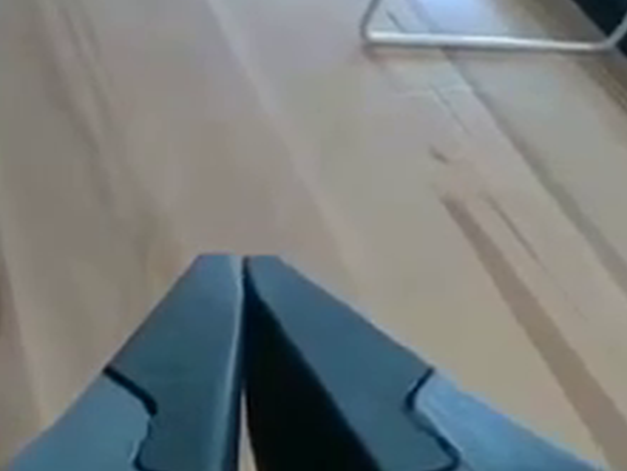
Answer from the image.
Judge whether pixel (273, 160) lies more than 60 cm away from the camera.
No

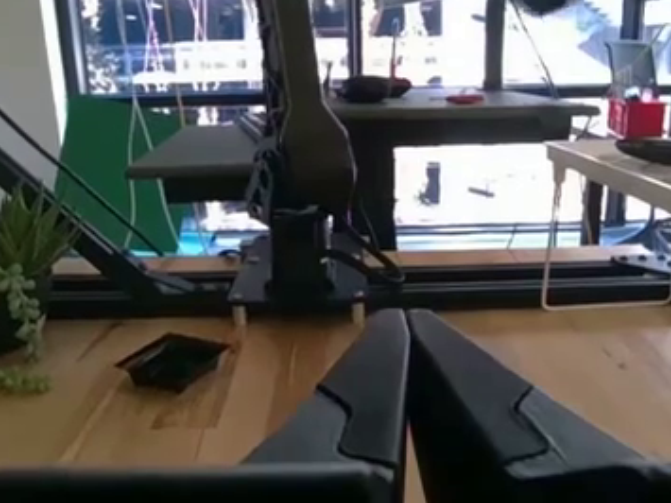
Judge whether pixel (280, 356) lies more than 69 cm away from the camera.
No

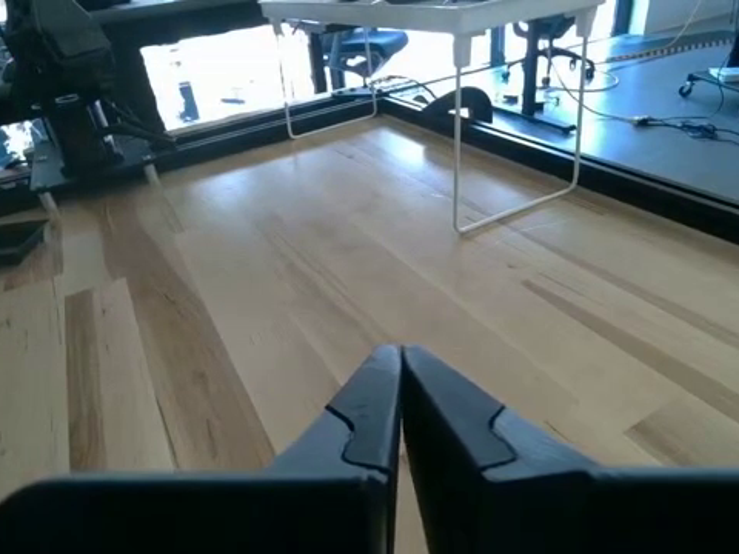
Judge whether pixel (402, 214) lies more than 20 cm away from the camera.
Yes

